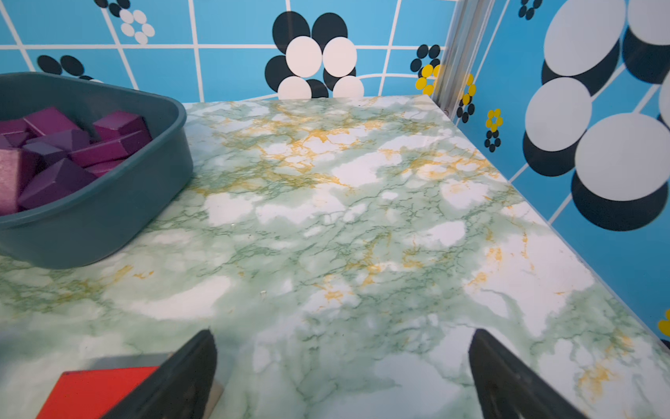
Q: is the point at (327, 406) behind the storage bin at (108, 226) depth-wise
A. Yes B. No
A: B. No
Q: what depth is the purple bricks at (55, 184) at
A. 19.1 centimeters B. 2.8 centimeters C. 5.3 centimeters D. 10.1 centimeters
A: A. 19.1 centimeters
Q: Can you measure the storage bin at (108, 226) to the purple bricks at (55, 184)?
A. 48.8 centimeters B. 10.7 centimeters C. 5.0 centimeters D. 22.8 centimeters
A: C. 5.0 centimeters
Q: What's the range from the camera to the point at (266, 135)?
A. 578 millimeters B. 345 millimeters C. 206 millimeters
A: B. 345 millimeters
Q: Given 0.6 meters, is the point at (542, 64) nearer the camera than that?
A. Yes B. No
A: A. Yes
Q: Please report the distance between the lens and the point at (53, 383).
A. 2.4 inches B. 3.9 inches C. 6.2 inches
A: C. 6.2 inches
